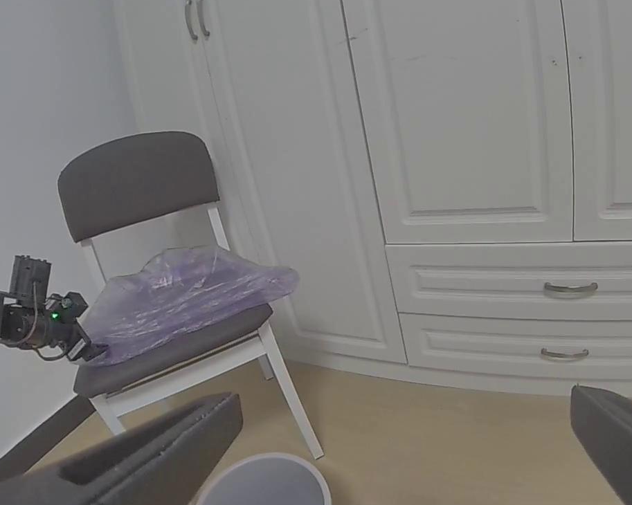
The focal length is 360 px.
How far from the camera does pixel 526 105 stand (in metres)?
0.512

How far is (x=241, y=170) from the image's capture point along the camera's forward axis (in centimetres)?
93.1

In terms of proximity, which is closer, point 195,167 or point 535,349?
point 535,349

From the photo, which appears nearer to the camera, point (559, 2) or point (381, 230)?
point (559, 2)

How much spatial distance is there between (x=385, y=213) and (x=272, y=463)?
1.756 ft

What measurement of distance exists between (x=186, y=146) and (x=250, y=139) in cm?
17.0

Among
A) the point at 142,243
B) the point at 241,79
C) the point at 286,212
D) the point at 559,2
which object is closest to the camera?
the point at 559,2

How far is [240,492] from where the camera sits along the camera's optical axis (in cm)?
59.9

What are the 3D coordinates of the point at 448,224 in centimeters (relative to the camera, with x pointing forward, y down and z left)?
(69.3, -5.5, -26.7)

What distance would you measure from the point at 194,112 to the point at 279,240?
416mm

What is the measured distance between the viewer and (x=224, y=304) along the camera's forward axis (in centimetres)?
67.0

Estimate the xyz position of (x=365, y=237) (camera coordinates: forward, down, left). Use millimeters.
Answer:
(816, -34, -112)

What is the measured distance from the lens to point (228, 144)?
0.916 metres

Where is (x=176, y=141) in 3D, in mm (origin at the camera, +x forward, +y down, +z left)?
(875, -269, 358)

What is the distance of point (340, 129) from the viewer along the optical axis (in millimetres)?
727

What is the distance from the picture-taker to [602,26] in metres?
0.384

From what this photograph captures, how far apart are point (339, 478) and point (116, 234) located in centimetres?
109.2

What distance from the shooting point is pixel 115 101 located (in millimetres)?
1080

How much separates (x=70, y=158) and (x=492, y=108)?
4.024 feet

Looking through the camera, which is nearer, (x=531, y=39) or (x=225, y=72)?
(x=531, y=39)

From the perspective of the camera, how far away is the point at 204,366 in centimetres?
66.1

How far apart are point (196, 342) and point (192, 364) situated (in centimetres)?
5.3

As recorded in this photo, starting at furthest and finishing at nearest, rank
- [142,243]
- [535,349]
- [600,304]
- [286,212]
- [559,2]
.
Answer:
[142,243] > [286,212] > [535,349] > [600,304] > [559,2]
